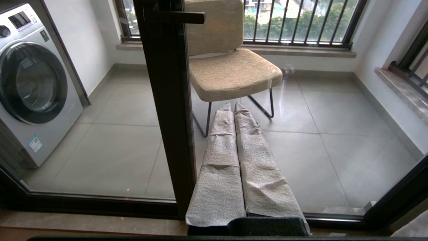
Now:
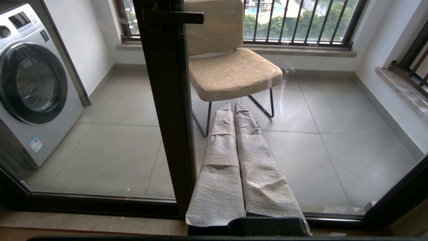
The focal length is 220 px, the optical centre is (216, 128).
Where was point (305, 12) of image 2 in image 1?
[305, 13]
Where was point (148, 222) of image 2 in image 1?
[148, 222]
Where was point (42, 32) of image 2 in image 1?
[42, 32]
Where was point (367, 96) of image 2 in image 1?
[366, 97]
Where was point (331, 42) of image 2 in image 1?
[331, 42]
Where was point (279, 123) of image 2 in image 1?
[279, 123]
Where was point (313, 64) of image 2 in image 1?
[312, 64]
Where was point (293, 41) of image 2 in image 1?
[293, 41]
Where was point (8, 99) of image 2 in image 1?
[8, 99]
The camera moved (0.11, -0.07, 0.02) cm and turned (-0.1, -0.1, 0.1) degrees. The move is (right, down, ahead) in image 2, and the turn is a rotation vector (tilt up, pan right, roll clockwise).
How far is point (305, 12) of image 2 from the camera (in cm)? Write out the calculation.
Same point in image 1: (305, 13)
Lens distortion: small
With the camera's turn undone = (305, 13) rotated by (0.1, 0.1, -0.1) degrees = (305, 12)
Shift in x = 305 − 305 = 0 px, too small to triangulate
Estimated depth ≈ 162.0 cm
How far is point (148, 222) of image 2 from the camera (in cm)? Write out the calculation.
Same point in image 1: (148, 222)
Lens distortion: small
With the camera's turn undone = (148, 222) rotated by (0.1, 0.1, -0.1) degrees = (149, 222)
Shift in x = 149 − 148 = 1 px, too small to triangulate
Estimated depth ≈ 105.1 cm
